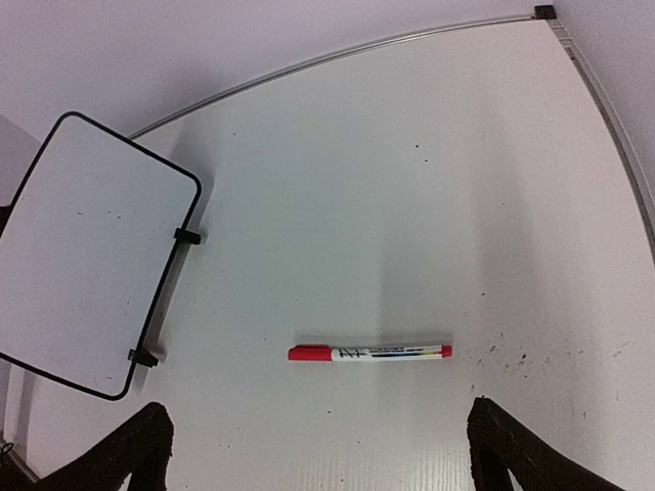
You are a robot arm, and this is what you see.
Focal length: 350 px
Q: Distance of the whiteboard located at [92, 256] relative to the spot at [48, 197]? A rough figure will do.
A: Approximately 3 inches
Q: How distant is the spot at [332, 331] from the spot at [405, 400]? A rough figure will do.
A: Approximately 4 inches
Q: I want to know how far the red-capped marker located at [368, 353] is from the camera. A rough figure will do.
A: Approximately 11 inches
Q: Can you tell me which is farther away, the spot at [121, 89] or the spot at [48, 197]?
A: The spot at [121, 89]
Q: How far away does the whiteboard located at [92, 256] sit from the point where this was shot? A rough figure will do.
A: Approximately 13 inches
